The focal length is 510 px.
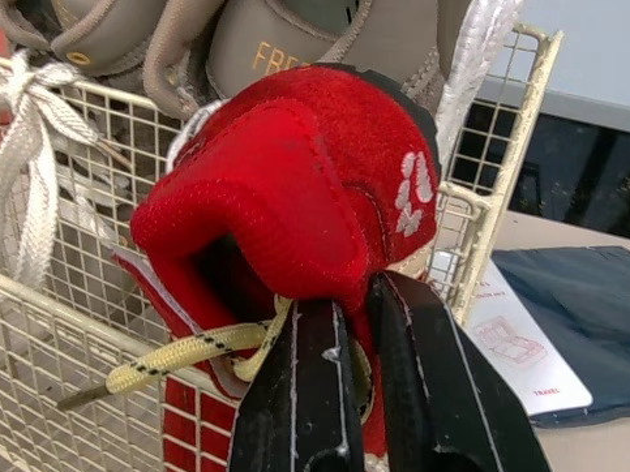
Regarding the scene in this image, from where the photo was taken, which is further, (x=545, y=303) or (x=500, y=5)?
(x=545, y=303)

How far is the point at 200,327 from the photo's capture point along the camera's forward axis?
0.325 feet

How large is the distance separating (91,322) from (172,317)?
0.046 meters

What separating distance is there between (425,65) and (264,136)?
0.080 metres

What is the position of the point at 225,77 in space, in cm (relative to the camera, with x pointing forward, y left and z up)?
(16.6, 3.0, 5.2)

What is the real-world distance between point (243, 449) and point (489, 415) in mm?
31

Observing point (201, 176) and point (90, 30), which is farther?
point (90, 30)

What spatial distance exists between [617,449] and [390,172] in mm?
296

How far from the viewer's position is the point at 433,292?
8.7 centimetres

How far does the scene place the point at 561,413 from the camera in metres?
0.302

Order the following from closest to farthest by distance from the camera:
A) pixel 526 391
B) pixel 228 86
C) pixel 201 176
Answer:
1. pixel 201 176
2. pixel 228 86
3. pixel 526 391

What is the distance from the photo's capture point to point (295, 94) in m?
0.101

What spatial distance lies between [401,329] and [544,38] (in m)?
0.171

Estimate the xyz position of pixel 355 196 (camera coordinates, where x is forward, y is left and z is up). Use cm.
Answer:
(9.6, -0.7, 0.7)

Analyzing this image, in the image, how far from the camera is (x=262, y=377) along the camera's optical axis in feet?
0.235

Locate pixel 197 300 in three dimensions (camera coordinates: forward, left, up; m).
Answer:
(0.097, 0.023, -0.012)

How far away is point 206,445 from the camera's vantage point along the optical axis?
0.458 ft

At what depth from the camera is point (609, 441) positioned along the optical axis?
307mm

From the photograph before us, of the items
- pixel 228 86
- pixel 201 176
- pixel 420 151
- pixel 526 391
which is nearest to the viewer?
pixel 201 176

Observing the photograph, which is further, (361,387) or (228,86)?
(228,86)

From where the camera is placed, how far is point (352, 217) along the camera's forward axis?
87 mm

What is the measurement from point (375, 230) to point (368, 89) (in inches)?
1.20

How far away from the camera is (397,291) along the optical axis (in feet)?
0.287
